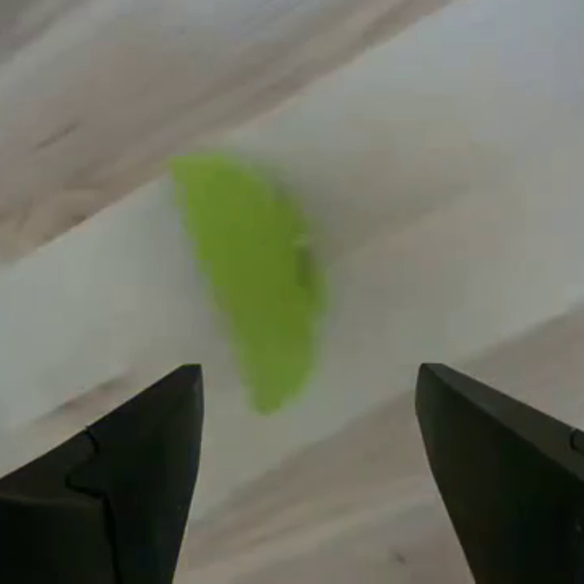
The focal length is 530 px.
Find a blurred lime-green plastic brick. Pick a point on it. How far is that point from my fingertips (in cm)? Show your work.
Where the fingertips would meet: pixel (318, 388), depth ≈ 11.0 cm
Blurred lime-green plastic brick: pixel (253, 278), depth ≈ 14.8 cm
Ahead = object depth − fingertip depth = 14.8 − 11.0 = 3.8 cm
Right of the fingertips ≈ -1.4 cm
Down from the fingertips ≈ -2.4 cm
Total distance = √(ahead² + right² + down²) = √(3.8² + (-1.4)² + (-2.4)²) = 4.7 cm
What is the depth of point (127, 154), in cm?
13.8
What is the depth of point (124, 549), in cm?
6.3
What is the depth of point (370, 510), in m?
0.174
